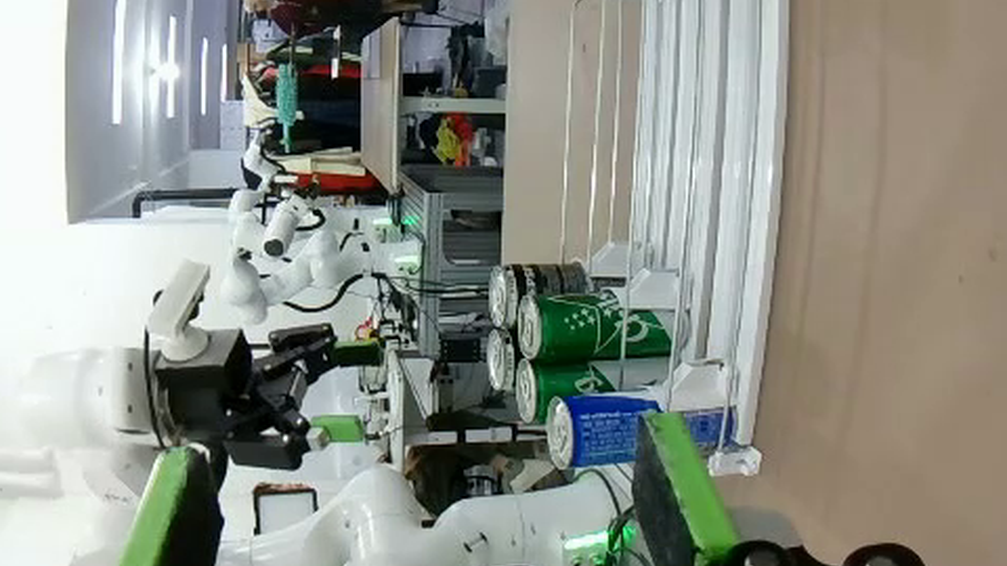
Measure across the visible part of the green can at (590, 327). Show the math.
Real span: about 12.8 cm
Endpoints: (518, 331), (671, 323)
Apparent span = sqrt((671 - 518)^2 + (331 - 323)^2) = 153 px
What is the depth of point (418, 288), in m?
2.719
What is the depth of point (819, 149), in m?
0.449
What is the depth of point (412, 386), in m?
3.267
